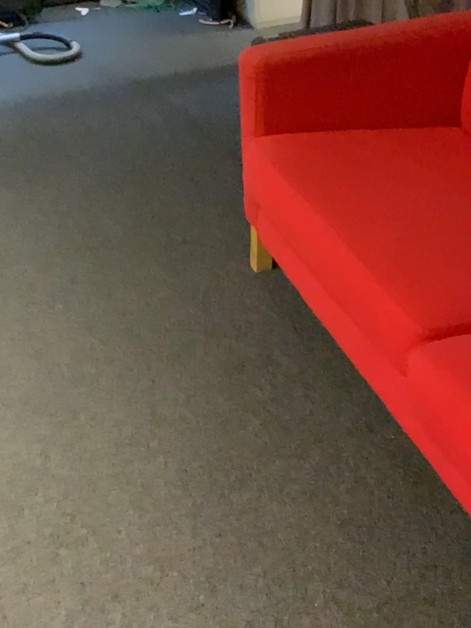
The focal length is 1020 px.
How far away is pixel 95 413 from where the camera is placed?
2332 millimetres

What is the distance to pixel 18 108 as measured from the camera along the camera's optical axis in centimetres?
397

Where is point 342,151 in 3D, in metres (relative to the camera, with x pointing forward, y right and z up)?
(2.44, 0.26, 0.39)

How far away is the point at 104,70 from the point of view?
14.1 ft

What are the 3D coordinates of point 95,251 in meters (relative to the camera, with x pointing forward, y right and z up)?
(2.97, -0.41, 0.18)

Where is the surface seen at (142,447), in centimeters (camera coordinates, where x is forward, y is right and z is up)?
(223, -20, -29)

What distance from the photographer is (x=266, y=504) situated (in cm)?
206

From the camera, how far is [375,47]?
2.53 meters

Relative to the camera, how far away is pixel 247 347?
2529mm

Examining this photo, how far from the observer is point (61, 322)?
265 centimetres

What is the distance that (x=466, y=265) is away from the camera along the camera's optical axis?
6.64 ft

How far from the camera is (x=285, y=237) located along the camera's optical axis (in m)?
2.35
